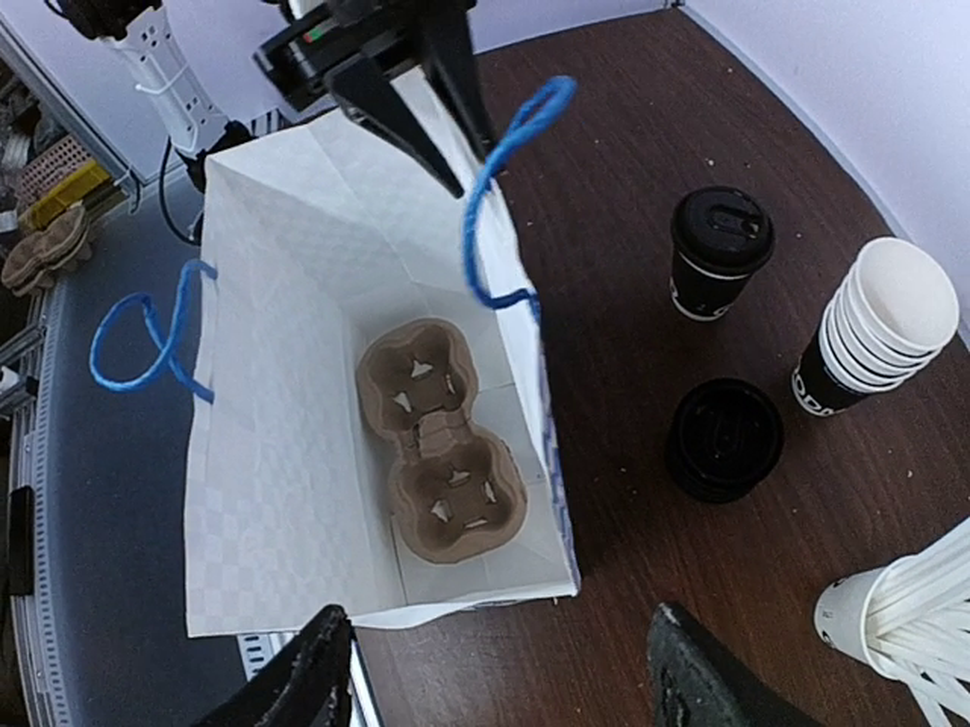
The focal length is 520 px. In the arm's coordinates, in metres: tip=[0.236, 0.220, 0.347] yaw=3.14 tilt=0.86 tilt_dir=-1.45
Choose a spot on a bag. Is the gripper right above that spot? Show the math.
Bag: at (331, 246)
Where the gripper would land: (557, 597)
Offset right in the picture ≈ -0.155 m
Offset up in the picture ≈ 0.258 m
Picture right, in the arm's axes = (cos(yaw), sin(yaw)) = (cos(3.14), sin(3.14)) = (-1.000, 0.002)
Picture up, in the arm's axes = (-sin(yaw), cos(yaw)) = (-0.002, -1.000)
Move = offset right × picture right + offset up × picture up = -0.155 × (-1.000, 0.002) + 0.258 × (-0.002, -1.000) = (0.154, -0.258) m
Goal = tip + move = (0.236, 0.220) + (0.154, -0.258) = (0.390, -0.038) m
Length of the move = √(0.154² + (-0.258)²) = 0.300 m
Lined up (within 0.02 m)? 0.300 ≥ 0.02, so no
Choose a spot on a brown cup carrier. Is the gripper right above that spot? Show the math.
Brown cup carrier: at (456, 483)
Where the gripper would land: (557, 597)
Offset right in the picture ≈ -0.084 m
Offset up in the picture ≈ 0.103 m
Picture right, in the arm's axes = (cos(yaw), sin(yaw)) = (cos(3.14), sin(3.14)) = (-1.000, 0.002)
Picture up, in the arm's axes = (-sin(yaw), cos(yaw)) = (-0.002, -1.000)
Move = offset right × picture right + offset up × picture up = -0.084 × (-1.000, 0.002) + 0.103 × (-0.002, -1.000) = (0.084, -0.103) m
Goal = tip + move = (0.236, 0.220) + (0.084, -0.103) = (0.320, 0.117) m
Length of the move = √(0.084² + (-0.103)²) = 0.133 m
Lined up (within 0.02 m)? 0.133 ≥ 0.02, so no
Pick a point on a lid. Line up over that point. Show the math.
Lid: at (722, 227)
Where the gripper would land: (557, 597)
Offset right in the picture ≈ 0.153 m
Offset up in the picture ≈ 0.262 m
Picture right, in the arm's axes = (cos(yaw), sin(yaw)) = (cos(3.14), sin(3.14)) = (-1.000, 0.002)
Picture up, in the arm's axes = (-sin(yaw), cos(yaw)) = (-0.002, -1.000)
Move = offset right × picture right + offset up × picture up = 0.153 × (-1.000, 0.002) + 0.262 × (-0.002, -1.000) = (-0.154, -0.262) m
Goal = tip + move = (0.236, 0.220) + (-0.154, -0.262) = (0.082, -0.042) m
Length of the move = √((-0.154)² + (-0.262)²) = 0.304 m
Already lined up (within 0.02 m)? 0.304 ≥ 0.02, so no
